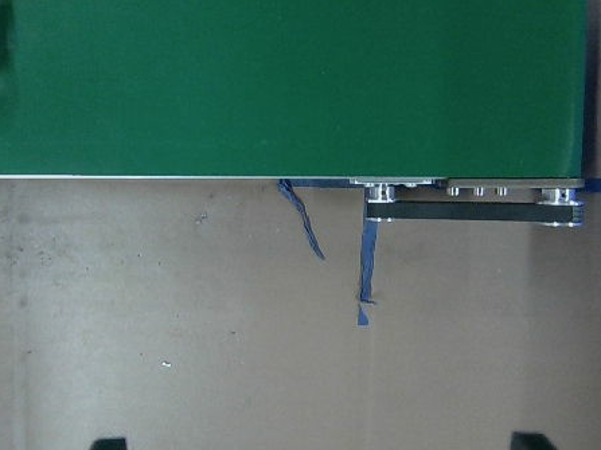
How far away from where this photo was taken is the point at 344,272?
0.444m

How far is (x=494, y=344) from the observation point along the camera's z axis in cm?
45.1

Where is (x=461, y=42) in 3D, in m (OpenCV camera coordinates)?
(0.092, -0.105, 0.364)

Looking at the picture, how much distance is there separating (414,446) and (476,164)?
215 millimetres

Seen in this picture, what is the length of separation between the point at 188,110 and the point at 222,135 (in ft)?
0.079

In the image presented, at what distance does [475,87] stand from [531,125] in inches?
1.54

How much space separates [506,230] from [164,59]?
0.257m

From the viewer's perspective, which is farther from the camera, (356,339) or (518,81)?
(356,339)

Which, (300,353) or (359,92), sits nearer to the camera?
(359,92)

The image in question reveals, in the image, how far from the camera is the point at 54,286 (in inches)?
17.33

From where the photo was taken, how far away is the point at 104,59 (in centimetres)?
36.0

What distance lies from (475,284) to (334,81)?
182 millimetres

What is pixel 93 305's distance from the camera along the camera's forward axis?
0.442 metres

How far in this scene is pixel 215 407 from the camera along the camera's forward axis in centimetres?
45.1

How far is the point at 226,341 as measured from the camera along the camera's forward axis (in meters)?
0.447

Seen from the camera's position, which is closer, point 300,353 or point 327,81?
point 327,81

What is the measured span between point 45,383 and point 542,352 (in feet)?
1.173

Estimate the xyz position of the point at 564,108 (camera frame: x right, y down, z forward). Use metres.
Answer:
(0.151, -0.067, 0.368)

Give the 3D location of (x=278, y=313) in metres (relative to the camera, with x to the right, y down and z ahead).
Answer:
(-0.015, 0.063, 0.446)

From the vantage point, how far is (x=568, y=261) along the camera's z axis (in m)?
0.447

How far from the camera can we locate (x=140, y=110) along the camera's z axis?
362 mm
